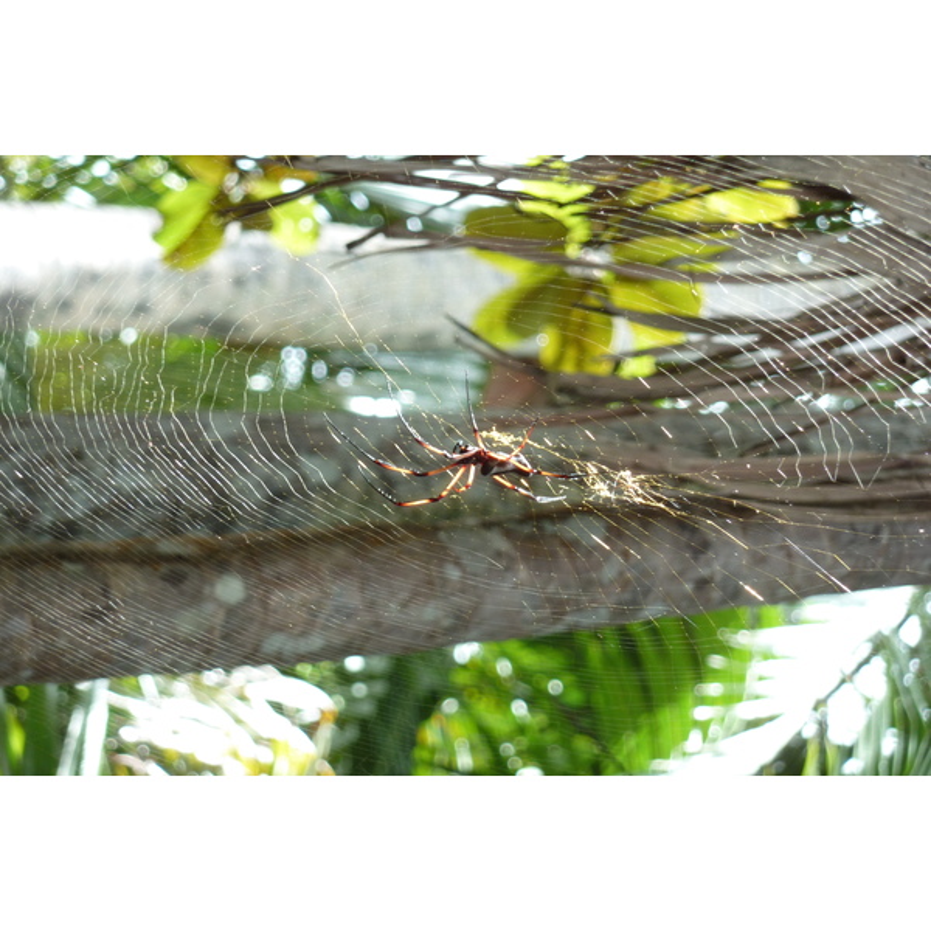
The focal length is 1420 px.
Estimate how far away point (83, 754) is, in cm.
116.6
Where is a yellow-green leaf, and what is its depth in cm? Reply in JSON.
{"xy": [730, 208], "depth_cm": 95.0}
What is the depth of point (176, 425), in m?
0.95
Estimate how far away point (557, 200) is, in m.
0.94
